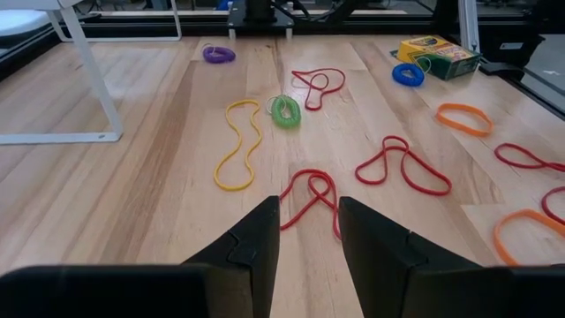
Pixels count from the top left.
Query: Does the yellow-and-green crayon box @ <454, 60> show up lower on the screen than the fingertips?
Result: no
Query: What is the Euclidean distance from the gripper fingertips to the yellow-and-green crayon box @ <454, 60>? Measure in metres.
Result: approximately 0.406 m
